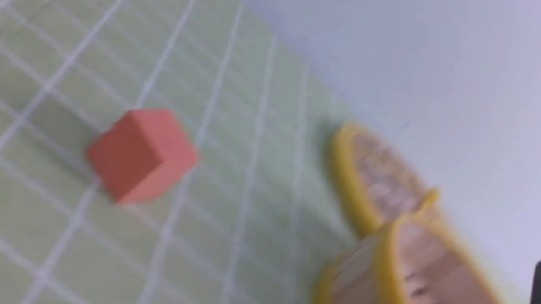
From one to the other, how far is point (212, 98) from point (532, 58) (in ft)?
1.341

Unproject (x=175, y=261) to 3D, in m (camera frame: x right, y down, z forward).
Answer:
(-0.049, 0.057, 0.377)

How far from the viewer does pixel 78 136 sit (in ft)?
1.248

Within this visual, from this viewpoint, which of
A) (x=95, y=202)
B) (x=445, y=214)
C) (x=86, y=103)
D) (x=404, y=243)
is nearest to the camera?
(x=95, y=202)

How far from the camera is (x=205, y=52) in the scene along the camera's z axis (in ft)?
1.913

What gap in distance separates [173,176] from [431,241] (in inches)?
9.79

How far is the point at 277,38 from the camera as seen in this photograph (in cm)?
75.9

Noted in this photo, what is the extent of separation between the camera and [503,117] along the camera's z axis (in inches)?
31.45

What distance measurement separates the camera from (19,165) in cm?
33.5

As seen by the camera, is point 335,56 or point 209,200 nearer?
point 209,200

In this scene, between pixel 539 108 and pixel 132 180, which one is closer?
pixel 132 180

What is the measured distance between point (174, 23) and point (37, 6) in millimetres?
151

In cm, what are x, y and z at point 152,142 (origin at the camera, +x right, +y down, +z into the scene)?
(-5.8, -0.5, 36.1)

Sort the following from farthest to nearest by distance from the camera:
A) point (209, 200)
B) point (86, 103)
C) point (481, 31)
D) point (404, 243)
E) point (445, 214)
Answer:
point (445, 214), point (481, 31), point (404, 243), point (209, 200), point (86, 103)

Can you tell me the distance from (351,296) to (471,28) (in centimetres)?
42.1

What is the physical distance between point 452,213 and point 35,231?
2.112 ft

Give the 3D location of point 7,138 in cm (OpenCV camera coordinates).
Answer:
(-12.0, -0.6, 34.1)

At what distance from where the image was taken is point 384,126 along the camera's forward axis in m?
0.814

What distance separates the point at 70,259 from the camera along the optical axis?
0.321m

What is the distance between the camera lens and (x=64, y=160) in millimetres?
361

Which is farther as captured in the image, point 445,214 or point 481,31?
point 445,214

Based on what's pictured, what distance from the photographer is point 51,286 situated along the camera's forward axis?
0.994ft

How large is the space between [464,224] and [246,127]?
433 millimetres
